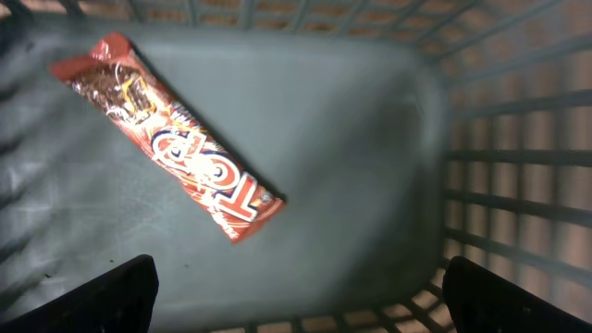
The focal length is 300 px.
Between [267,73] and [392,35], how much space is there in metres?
0.111

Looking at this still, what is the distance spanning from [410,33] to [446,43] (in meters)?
0.032

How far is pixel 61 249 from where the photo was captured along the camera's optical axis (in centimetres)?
21.8

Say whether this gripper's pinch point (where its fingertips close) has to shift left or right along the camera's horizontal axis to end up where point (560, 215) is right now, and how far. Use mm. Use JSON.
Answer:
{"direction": "right", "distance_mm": 165}

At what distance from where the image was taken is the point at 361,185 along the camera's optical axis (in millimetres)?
269

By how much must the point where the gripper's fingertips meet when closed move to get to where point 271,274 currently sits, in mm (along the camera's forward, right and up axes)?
(158, -22, -57)

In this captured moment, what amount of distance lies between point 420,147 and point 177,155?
8.37 inches

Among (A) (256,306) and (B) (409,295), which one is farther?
(B) (409,295)

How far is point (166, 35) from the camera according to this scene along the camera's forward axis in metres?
0.224

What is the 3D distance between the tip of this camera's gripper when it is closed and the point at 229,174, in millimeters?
141

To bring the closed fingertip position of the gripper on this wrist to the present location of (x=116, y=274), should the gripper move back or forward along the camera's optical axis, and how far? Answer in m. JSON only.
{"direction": "back", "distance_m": 0.017}

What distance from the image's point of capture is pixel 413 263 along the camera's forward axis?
282 mm

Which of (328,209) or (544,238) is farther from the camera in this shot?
(328,209)

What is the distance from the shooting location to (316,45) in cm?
25.3

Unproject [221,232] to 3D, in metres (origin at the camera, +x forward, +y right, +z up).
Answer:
(0.243, -0.062, -0.053)

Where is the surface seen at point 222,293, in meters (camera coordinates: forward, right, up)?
(0.245, -0.062, -0.104)

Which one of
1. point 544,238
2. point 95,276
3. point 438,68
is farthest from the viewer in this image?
point 438,68

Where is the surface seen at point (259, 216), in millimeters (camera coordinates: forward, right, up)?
(235, -30, -39)

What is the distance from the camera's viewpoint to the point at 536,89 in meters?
0.201

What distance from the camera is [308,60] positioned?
25.3 cm

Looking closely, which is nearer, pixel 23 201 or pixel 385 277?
pixel 23 201

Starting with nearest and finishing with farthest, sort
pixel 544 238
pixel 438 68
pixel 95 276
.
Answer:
pixel 544 238
pixel 95 276
pixel 438 68

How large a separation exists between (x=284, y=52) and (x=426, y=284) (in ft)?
0.804

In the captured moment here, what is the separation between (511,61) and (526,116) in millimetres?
43

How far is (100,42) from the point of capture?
0.213 meters

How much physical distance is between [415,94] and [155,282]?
0.856 ft

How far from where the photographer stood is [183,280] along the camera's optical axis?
238mm
